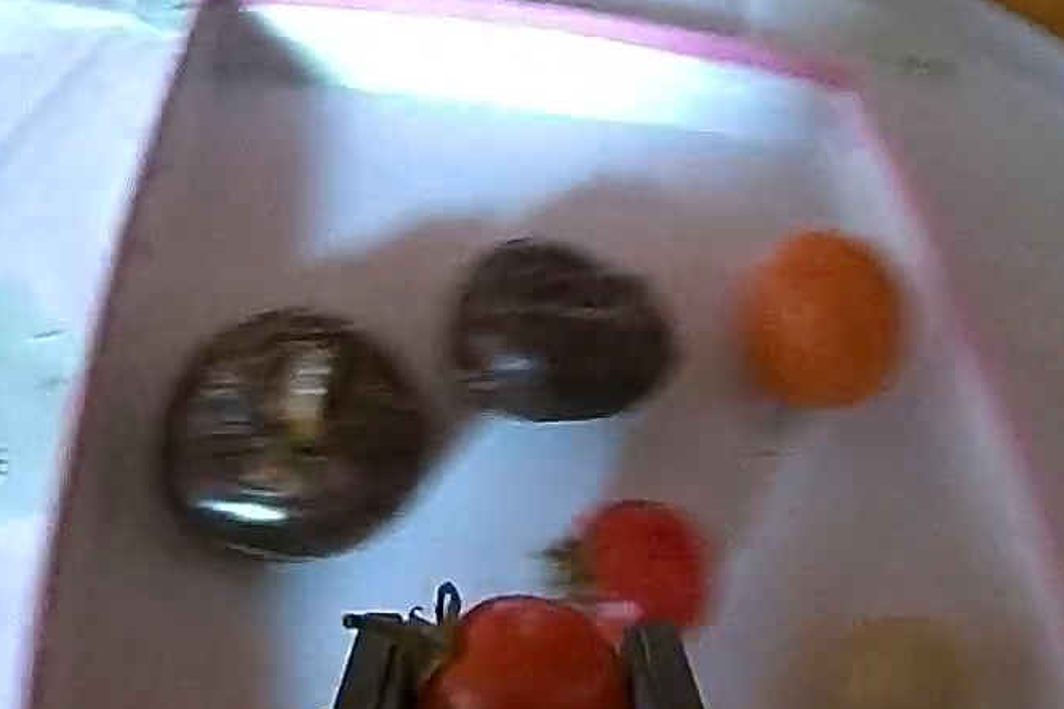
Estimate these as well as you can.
<question>Any idea how wide the dark fruit at pixel (551, 333) is in centimeters? Tell me briefly.</question>
<answer>Best guess: 5 centimetres.</answer>
<question>Compare the depth of the dark fruit at pixel (551, 333) and the red tomato at pixel (524, 703); which is closer to the camera? Tell me briefly.</question>
<answer>the red tomato</answer>
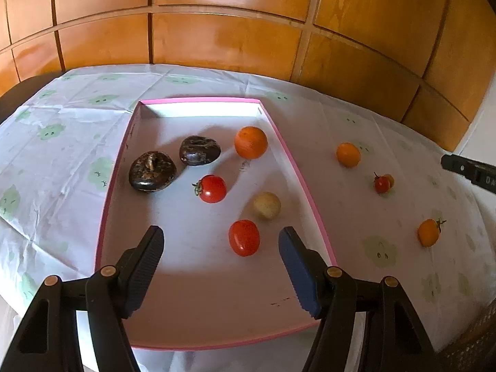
<question>Any idea how wide the orange fruit at pixel (249, 142) is in centimeters? Tell me briefly.</question>
<answer>Best guess: 4 centimetres.</answer>
<question>Compare the depth of the red tomato at pixel (243, 236) and the orange fruit at pixel (249, 142); which is closer to the camera? Tell me briefly.</question>
<answer>the red tomato</answer>
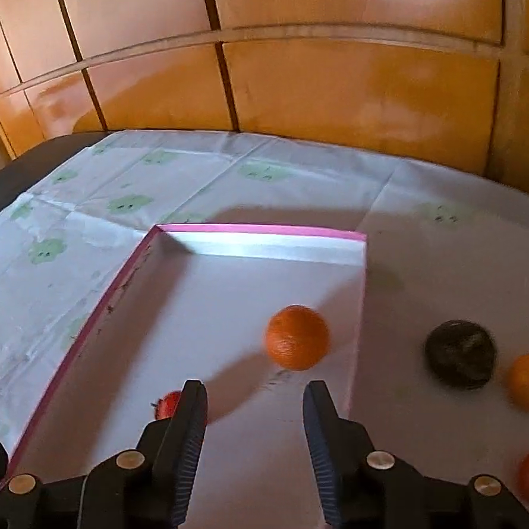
<question>Any idea how wide the large orange at pixel (296, 333) is in centimeters? Tell me briefly.</question>
<answer>Best guess: 4 centimetres.</answer>
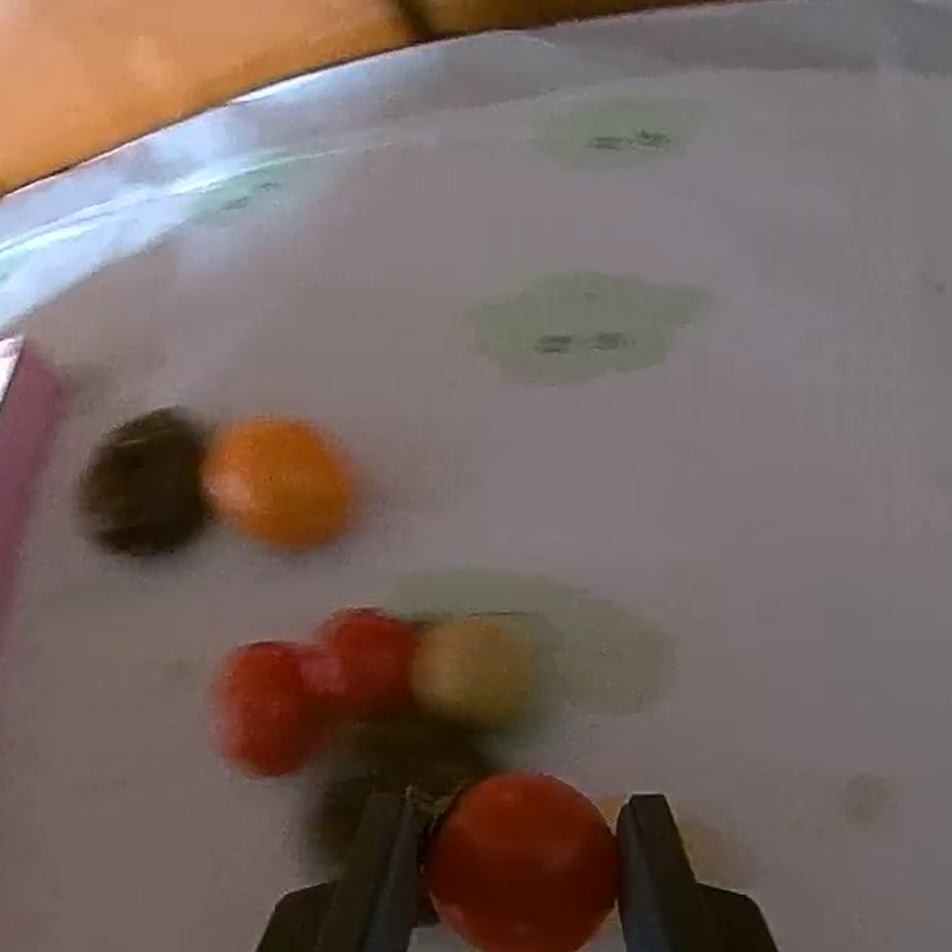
<question>Any idea how wide the small round red tomato at pixel (520, 867) is in centimeters? Tell me briefly.</question>
<answer>Best guess: 3 centimetres.</answer>
